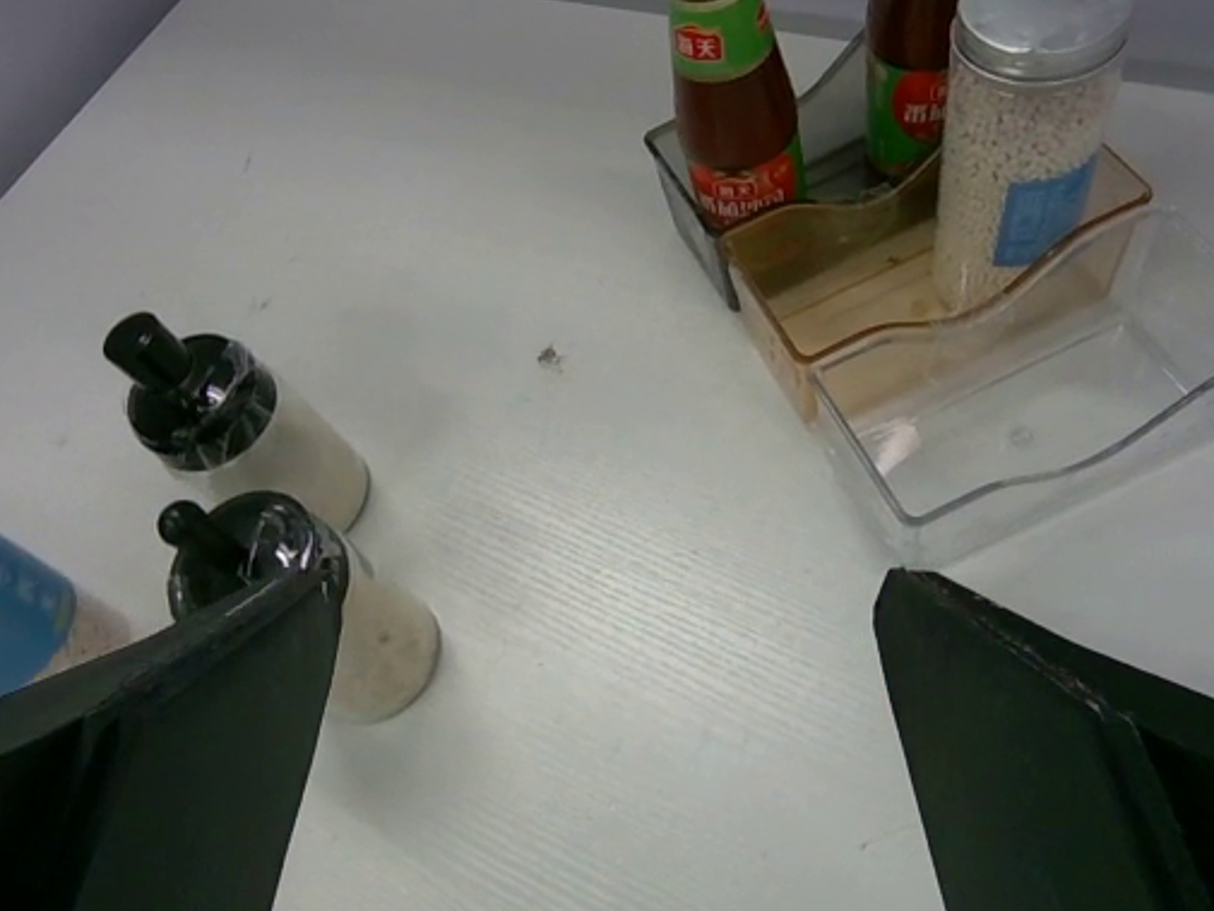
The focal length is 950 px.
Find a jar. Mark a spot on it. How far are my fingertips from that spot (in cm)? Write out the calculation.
Where the fingertips would meet: pixel (602, 590), depth ≈ 14.9 cm
Jar: pixel (1039, 30), depth ≈ 31.3 cm
Ahead = object depth − fingertip depth = 31.3 − 14.9 = 16.4 cm
Right of the fingertips ≈ 14.6 cm
Down from the fingertips ≈ -16.4 cm
Total distance = √(ahead² + right² + down²) = √(16.4² + 14.6² + (-16.4)²) = 27.4 cm
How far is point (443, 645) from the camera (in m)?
0.427
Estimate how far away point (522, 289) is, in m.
0.518
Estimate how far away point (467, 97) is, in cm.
61.0
